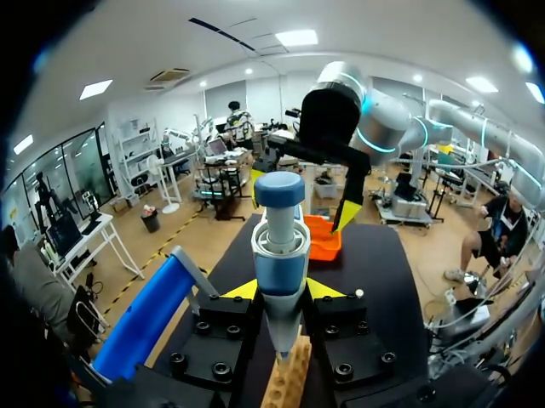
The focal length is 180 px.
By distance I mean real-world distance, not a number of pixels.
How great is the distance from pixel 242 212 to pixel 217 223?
382 mm

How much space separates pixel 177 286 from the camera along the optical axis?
25.3 centimetres

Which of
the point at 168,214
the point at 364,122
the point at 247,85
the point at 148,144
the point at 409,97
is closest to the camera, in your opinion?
the point at 364,122

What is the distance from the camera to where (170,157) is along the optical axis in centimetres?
281.1

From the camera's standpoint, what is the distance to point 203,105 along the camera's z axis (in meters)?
5.078

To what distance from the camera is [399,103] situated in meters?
0.256

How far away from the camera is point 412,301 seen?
0.396 meters

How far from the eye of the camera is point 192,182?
3.694m

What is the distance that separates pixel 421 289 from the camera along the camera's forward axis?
1.122 metres

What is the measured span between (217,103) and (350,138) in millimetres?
6354

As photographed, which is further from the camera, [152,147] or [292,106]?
[292,106]

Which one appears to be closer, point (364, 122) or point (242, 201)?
point (364, 122)

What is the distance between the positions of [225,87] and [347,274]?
6241 mm

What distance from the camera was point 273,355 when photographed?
0.329 meters

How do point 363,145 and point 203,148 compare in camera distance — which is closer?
point 363,145

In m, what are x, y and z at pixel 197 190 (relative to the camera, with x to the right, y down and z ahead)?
(-1.466, -0.387, 2.897)

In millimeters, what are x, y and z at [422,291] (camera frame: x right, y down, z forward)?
(1226, 687, 1098)

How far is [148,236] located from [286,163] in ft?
8.330

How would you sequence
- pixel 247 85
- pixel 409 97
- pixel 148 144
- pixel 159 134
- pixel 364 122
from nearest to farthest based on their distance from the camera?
1. pixel 364 122
2. pixel 409 97
3. pixel 148 144
4. pixel 159 134
5. pixel 247 85

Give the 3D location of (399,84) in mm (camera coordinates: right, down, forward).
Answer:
(3385, -3683, 3331)

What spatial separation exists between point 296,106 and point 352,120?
16.703ft

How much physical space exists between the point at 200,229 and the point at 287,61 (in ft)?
12.521

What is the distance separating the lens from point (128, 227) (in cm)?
223.9
